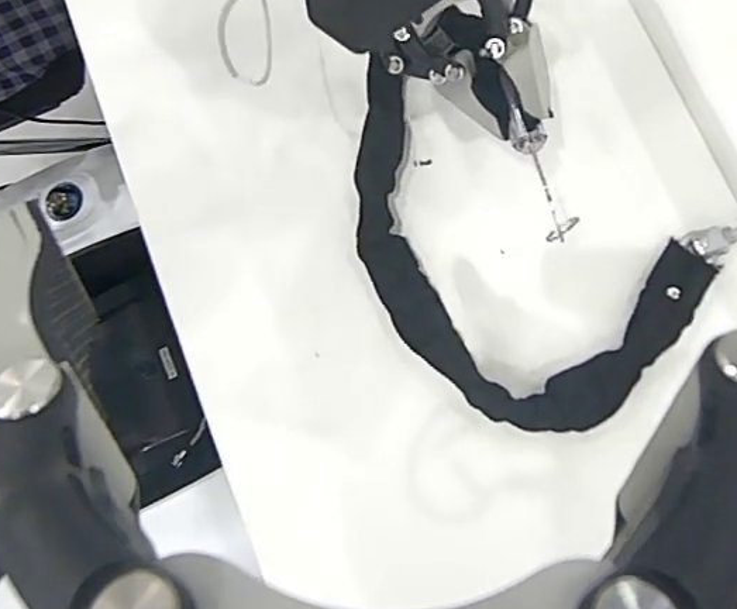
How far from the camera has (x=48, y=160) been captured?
0.90 metres

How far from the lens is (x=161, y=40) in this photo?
1.630ft

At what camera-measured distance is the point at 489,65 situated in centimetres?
32.0

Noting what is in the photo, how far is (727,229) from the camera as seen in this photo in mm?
385

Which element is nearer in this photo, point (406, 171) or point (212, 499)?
point (406, 171)

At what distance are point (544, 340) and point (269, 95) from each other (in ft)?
0.83

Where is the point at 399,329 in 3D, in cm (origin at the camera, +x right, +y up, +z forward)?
(1.7, -1.5, 43.1)

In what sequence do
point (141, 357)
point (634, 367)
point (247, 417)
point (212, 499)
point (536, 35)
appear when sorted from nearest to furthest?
point (536, 35)
point (634, 367)
point (247, 417)
point (212, 499)
point (141, 357)

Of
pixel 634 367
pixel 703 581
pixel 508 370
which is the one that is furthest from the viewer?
pixel 508 370

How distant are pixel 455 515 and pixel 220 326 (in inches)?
7.90

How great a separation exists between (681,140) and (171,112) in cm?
36.1

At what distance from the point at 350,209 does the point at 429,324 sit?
0.316ft

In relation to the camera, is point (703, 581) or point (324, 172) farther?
point (324, 172)

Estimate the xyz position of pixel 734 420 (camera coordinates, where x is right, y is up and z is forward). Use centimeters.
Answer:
(4.1, -1.3, 7.6)

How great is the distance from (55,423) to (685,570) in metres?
0.07

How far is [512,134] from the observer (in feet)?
1.12

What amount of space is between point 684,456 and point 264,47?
0.46m

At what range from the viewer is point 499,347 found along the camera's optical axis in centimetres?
43.0

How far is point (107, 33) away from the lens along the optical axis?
1.679 feet

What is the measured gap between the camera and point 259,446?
48.2cm

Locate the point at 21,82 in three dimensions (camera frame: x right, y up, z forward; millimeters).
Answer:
(-366, 228, 685)

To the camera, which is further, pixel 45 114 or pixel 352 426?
pixel 45 114

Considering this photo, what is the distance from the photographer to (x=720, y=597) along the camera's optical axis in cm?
7.0
